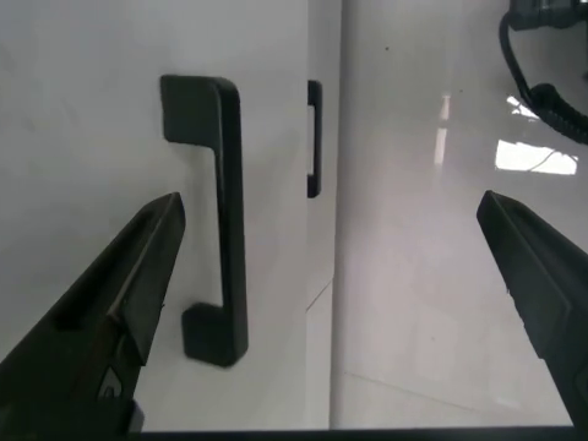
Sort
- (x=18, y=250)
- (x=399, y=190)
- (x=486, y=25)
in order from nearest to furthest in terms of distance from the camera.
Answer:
(x=18, y=250)
(x=486, y=25)
(x=399, y=190)

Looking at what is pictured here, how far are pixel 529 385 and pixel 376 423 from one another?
247 millimetres

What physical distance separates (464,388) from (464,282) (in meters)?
0.17

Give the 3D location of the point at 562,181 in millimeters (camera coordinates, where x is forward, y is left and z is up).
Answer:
(436, -302, 43)

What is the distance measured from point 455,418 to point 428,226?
0.980 ft

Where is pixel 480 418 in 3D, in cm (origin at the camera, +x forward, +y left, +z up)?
(55.5, -26.8, -28.4)

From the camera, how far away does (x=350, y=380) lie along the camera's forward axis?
0.64m

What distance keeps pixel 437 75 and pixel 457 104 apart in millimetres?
42

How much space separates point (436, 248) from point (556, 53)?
0.26 meters

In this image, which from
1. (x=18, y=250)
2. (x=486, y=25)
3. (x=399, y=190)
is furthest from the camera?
(x=399, y=190)

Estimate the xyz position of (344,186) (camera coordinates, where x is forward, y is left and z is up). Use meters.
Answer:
(0.554, -0.070, 0.046)

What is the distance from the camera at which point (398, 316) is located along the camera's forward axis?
22.36 inches

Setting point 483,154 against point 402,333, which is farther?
point 402,333

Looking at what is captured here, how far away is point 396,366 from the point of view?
59.2 centimetres

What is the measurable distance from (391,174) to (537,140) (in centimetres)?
17.0

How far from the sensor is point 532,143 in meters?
0.44

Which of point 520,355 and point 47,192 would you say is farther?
point 520,355

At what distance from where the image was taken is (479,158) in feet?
1.54

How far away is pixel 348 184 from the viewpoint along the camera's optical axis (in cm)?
55.0

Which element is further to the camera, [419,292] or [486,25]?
[419,292]

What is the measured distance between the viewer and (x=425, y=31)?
46.0 cm

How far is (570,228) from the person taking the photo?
0.45 metres

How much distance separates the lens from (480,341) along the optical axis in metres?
0.53
